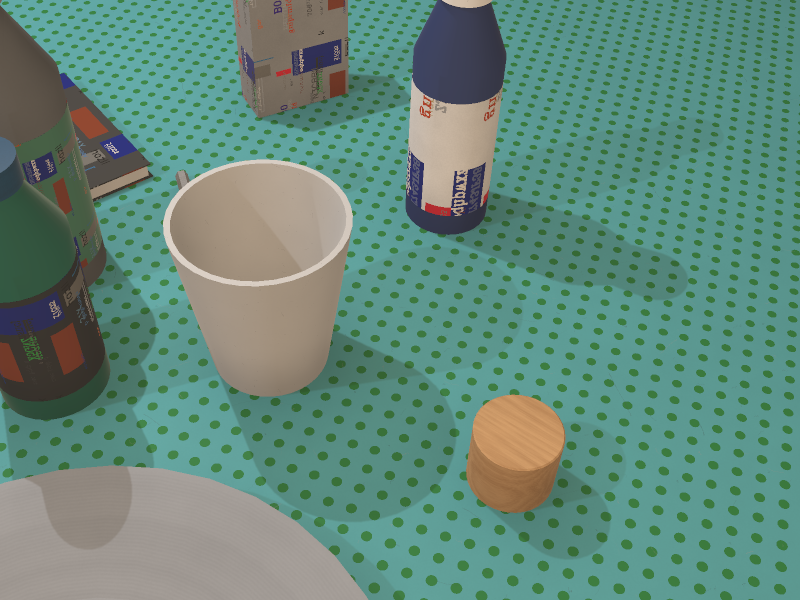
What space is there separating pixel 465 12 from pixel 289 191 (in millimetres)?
126

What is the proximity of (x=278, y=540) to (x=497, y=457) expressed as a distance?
102 mm

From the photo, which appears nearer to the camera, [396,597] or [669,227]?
[396,597]

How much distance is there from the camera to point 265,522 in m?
0.419

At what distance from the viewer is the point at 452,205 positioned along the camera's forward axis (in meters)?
0.559

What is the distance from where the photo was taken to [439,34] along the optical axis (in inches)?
19.34

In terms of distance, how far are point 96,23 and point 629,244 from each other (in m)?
0.430

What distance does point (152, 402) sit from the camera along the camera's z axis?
484 mm

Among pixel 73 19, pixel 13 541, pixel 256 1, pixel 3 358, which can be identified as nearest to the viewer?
pixel 13 541

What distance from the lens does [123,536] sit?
1.377 feet

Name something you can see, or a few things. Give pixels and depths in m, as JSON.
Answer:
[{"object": "cylinder", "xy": [514, 453], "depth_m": 0.427}]

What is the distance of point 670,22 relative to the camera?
75.2cm

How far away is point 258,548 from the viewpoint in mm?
414

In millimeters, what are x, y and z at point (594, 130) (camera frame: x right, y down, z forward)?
(132, -115, 653)

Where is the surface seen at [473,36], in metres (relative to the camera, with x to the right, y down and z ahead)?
(0.037, -0.134, 0.488)

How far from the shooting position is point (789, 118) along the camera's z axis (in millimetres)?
670

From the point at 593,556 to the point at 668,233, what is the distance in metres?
0.229

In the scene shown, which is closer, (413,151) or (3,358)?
(3,358)
